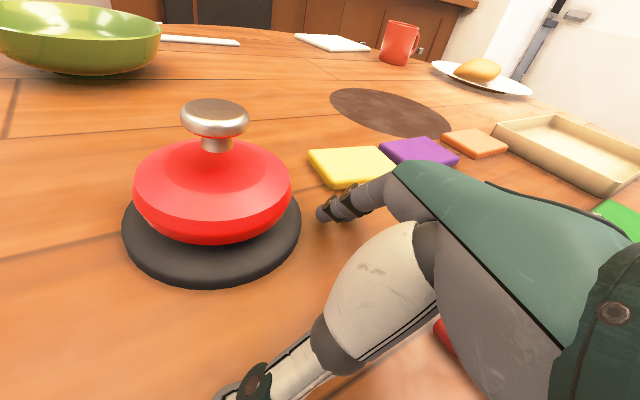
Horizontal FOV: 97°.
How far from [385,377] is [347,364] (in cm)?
6.5

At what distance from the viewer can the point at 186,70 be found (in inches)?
16.95

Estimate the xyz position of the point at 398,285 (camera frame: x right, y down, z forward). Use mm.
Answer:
(22, 24, 80)

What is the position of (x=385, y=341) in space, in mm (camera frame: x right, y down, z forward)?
(20, 43, 86)

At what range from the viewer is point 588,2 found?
6.038 feet

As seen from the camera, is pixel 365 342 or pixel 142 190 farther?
pixel 142 190

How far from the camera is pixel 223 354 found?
13.6 centimetres

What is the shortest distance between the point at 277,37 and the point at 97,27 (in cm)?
44.3

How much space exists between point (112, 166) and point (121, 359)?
0.524ft

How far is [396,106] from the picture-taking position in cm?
48.3

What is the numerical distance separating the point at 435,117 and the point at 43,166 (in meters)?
0.490

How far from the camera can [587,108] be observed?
1.950 meters

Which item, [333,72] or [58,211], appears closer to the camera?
[58,211]

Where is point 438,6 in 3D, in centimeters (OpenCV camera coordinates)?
(71.7, -117.1, 173.2)

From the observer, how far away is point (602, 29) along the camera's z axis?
5.955 feet

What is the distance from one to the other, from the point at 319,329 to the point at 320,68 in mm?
580

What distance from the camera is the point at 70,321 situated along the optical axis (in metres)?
0.135

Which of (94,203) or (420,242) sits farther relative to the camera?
(94,203)

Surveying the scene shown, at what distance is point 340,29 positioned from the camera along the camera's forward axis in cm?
147.6

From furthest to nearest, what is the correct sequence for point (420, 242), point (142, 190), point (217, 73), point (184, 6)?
point (184, 6) > point (217, 73) > point (142, 190) > point (420, 242)

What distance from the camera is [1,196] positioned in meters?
0.184

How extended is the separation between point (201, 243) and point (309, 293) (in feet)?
0.223

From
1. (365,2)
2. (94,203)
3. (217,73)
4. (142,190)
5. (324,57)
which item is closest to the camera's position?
(142,190)
